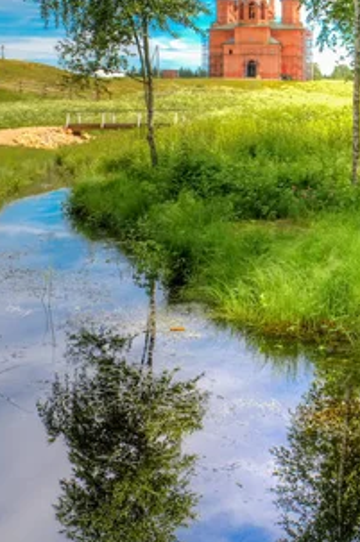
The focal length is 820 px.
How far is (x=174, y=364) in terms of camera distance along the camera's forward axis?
913 cm

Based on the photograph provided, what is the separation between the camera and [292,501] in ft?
19.5

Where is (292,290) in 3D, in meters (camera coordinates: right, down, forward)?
(1.44, 0.25, 10.46)

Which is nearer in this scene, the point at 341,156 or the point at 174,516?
the point at 174,516

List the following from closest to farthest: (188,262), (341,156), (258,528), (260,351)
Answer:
(258,528) < (260,351) < (188,262) < (341,156)

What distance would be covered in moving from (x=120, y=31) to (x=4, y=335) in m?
13.8

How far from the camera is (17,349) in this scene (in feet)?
32.4

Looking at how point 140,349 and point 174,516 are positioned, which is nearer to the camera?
point 174,516

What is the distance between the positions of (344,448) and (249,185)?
1124 centimetres

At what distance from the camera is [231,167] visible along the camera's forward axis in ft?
62.9

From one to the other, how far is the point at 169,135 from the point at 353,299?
58.2ft

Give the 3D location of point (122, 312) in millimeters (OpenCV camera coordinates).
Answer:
(-784, 569, 11416)

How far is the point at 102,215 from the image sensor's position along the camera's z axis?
18957 millimetres

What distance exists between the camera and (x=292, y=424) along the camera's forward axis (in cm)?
740

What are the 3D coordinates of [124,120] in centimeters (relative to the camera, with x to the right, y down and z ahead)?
(-306, -834, 4633)

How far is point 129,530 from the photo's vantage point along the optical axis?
18.5ft

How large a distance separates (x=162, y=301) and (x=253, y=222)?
4.38 meters

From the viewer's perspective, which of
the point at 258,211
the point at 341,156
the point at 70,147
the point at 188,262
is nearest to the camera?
the point at 188,262

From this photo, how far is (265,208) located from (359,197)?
185 cm

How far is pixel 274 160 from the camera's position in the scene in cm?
2098

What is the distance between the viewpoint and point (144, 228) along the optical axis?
16.2 m

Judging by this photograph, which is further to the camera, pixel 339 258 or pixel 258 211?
pixel 258 211

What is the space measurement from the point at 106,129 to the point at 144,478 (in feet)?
123
